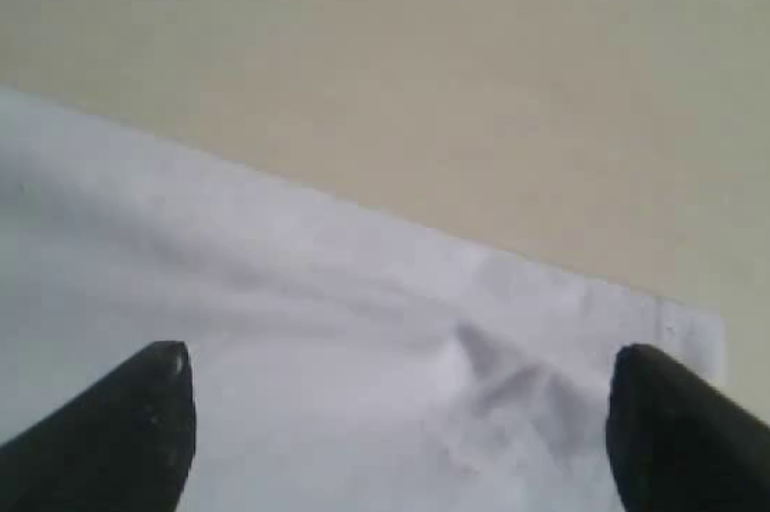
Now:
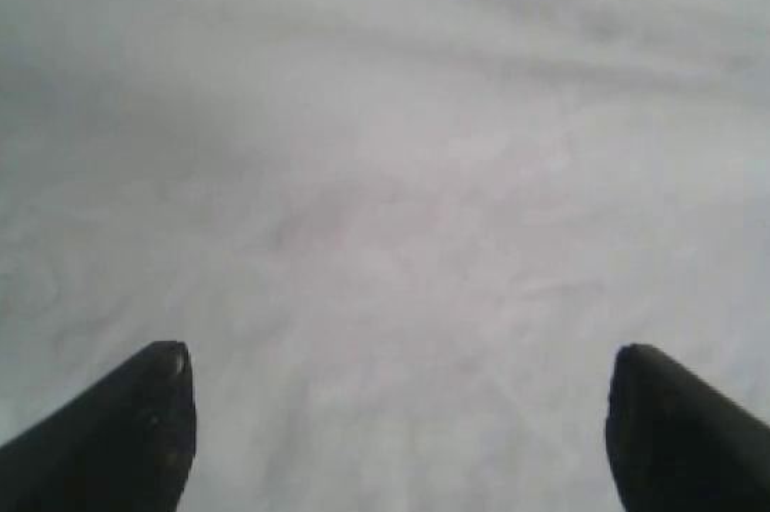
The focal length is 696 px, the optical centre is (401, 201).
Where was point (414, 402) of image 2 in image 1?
out of view
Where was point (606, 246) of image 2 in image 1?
[303, 445]
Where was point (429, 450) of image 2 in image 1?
out of view
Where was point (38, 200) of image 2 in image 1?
out of view
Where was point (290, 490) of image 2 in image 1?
out of view
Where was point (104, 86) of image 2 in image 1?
out of view
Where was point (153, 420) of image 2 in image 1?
on the gripper
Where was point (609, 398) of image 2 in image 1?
on the gripper
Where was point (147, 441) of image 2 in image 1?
on the gripper
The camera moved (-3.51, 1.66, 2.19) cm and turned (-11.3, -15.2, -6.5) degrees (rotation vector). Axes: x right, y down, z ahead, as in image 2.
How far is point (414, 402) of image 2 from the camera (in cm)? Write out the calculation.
Match in image 1: out of view, so can't triangulate
Depth by eye ≈ 19.8 cm
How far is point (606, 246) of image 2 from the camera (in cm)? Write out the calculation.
Match in image 1: (303, 445)
Lens distortion: small
Corrected for the turn = (303, 445) rotated by (11.3, 15.2, 6.5) degrees = (471, 296)
Shift in x = 471 − 606 = -135 px
Pixels from centre = 471 − 401 = 70 px
Depth = (focal length × move right − pixels from centre × move ahead) / shift = (696 × (-3.51) − 70 × 2.19) / (-135) = (-2442.96 − 153.3) / (-135) = -2596.26 / (-135) = 19.2 cm
